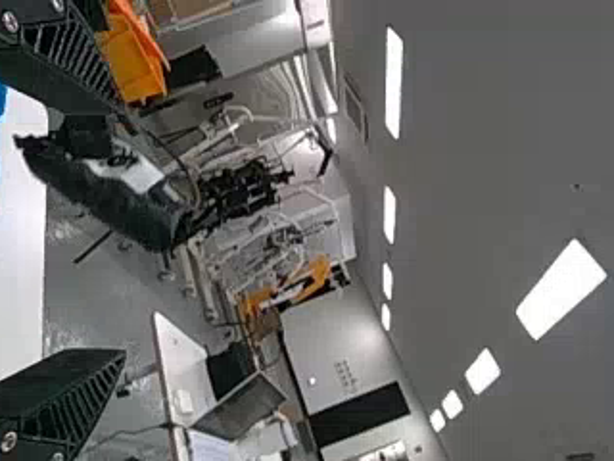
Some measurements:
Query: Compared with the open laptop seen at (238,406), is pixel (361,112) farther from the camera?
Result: yes
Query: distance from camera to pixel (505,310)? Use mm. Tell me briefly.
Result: Pixel (505,310) is at a depth of 3858 millimeters.
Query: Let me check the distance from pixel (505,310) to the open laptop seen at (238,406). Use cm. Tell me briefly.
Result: From pixel (505,310) to the open laptop seen at (238,406) it is 335.5 centimeters.
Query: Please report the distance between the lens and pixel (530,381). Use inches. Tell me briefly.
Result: The range from the camera to pixel (530,381) is 155.0 inches.
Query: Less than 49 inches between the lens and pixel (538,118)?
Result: no
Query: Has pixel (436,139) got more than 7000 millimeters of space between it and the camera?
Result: no
